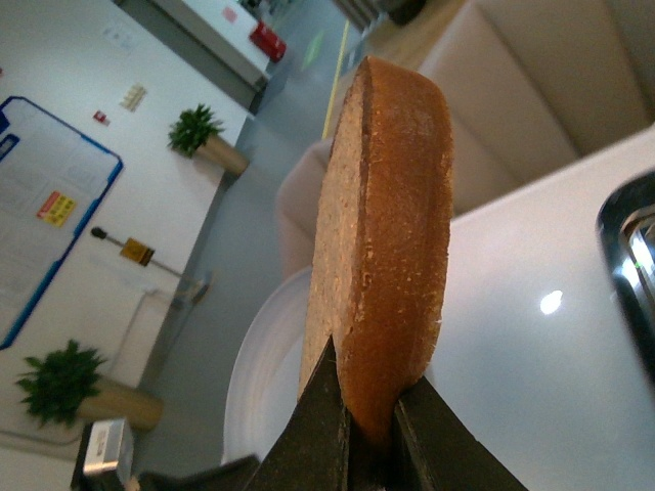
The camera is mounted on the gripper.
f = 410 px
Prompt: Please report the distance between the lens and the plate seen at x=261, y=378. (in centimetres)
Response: 34.7 centimetres

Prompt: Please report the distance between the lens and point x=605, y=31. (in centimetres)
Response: 65.8 centimetres

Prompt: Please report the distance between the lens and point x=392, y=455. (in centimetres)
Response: 7.6 centimetres

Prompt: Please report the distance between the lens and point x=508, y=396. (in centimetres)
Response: 49.4 centimetres

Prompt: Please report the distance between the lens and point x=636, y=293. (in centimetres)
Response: 27.7 centimetres

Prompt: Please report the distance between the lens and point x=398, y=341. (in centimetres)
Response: 7.3 centimetres

